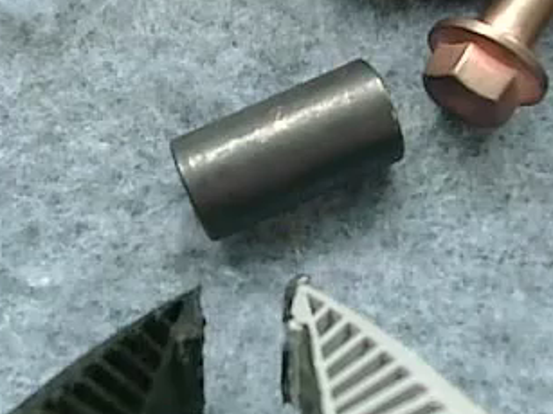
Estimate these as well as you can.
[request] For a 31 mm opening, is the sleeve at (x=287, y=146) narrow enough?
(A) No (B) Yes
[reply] (B)
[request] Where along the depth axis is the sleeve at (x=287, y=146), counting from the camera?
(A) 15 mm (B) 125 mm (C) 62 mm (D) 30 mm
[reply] (B)
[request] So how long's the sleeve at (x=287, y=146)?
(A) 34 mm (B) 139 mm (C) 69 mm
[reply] (A)
